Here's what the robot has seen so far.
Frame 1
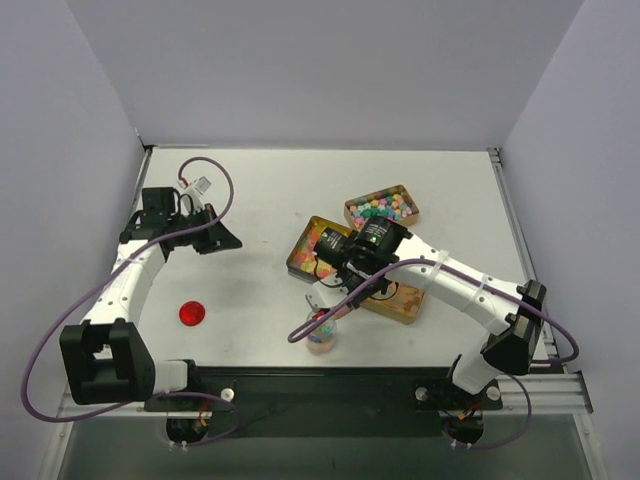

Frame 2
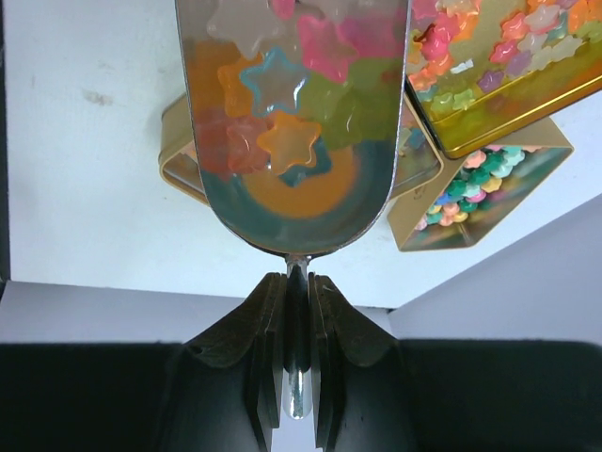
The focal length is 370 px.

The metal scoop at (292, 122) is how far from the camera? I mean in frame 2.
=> 10.0 centimetres
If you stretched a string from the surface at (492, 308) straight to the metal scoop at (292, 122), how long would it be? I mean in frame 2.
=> 69.1 centimetres
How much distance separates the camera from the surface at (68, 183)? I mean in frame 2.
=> 35.1 centimetres
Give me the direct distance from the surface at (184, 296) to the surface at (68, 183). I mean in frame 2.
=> 31.4 centimetres
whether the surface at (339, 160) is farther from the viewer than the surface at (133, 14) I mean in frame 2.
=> no
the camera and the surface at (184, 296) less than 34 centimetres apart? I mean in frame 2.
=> no
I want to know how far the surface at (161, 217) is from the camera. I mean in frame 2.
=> 41.8 centimetres
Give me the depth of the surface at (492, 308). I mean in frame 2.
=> 66.7 centimetres
